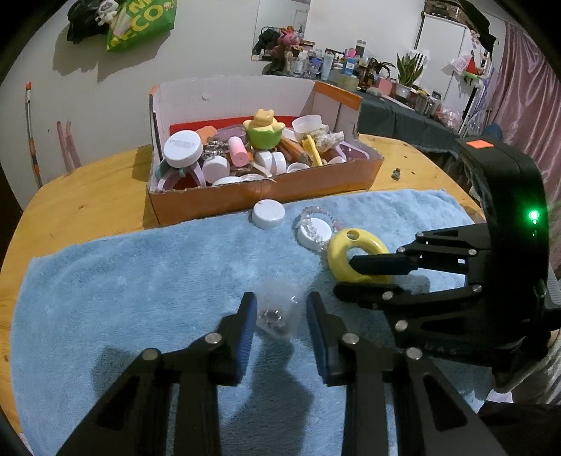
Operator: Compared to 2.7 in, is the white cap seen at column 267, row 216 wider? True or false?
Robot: false
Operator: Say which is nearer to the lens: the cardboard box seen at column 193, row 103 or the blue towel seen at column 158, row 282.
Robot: That's the blue towel.
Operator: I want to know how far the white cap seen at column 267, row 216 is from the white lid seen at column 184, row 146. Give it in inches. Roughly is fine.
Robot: That's roughly 4 in.
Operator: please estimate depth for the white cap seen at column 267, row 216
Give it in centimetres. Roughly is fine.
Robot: 20 cm.
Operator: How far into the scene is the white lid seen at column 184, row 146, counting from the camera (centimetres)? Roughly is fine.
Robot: I'd say 17 cm.
